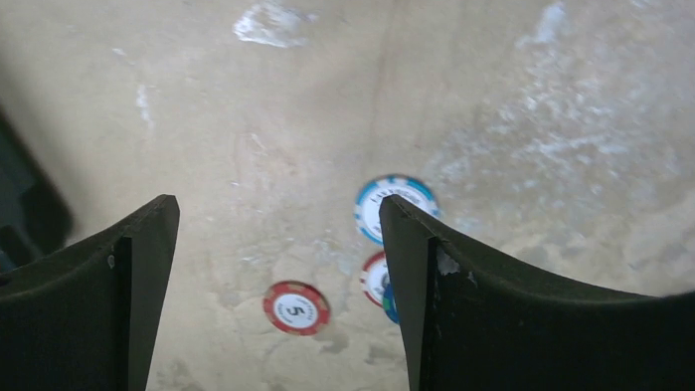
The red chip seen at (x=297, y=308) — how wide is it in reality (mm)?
Something like 40mm.
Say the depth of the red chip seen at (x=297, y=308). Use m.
About 0.255m.
